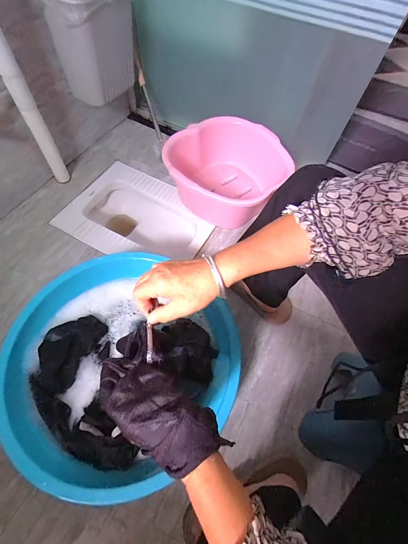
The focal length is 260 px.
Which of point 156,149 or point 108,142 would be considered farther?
point 108,142

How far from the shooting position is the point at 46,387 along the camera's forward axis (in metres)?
0.538

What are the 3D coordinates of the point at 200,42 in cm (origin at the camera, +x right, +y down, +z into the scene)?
(-1.5, -92.2, 103.8)

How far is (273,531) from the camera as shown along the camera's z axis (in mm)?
210

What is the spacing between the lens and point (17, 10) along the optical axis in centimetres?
66.5

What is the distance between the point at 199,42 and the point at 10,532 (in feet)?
5.147

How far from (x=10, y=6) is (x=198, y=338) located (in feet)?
3.116

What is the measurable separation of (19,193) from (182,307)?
90.5 cm

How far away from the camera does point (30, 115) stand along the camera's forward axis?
2.461ft

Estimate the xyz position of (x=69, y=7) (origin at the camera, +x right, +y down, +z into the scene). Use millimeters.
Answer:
(-354, -696, 680)

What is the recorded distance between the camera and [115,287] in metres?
0.682

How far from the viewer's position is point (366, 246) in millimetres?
296

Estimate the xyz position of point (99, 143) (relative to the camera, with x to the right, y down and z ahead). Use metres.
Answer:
(-0.488, -0.602, 1.210)

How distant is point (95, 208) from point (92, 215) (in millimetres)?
27

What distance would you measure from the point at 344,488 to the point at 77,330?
0.693 meters

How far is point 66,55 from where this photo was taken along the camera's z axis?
2.722 feet

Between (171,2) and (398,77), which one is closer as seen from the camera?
(171,2)

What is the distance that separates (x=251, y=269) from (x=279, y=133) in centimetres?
138.4

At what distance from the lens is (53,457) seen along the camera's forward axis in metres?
0.460

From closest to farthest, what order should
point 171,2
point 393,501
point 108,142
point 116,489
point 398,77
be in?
point 393,501
point 116,489
point 171,2
point 108,142
point 398,77

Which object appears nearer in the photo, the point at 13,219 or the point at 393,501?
the point at 393,501

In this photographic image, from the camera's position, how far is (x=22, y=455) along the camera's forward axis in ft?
1.437

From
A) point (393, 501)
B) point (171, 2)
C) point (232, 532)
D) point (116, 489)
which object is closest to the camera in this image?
point (232, 532)
